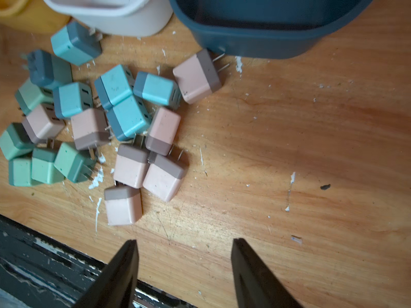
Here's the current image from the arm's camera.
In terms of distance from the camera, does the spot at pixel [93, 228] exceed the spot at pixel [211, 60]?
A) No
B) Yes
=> B
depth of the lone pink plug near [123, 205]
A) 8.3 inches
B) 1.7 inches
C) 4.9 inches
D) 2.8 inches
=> A
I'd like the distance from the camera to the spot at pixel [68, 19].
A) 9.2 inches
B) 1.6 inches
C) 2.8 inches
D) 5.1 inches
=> A
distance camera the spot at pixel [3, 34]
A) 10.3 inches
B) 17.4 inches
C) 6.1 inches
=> A
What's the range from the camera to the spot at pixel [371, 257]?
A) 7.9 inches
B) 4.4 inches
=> A
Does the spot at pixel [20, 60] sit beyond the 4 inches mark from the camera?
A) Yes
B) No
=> A
